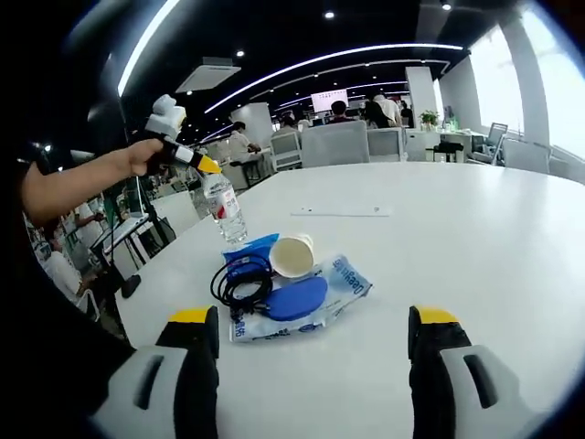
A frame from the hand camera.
Operator: Adding atmospheric haze in post, where far objects fade toward gray, which of the flat white strip or the paper cup would keep more of its original color?
Robot: The paper cup.
Operator: If the only one of the blue packet located at [252, 251] and the flat white strip left unmoved is the one nearest the lens, is the blue packet located at [252, 251] left unmoved?
Robot: Yes.
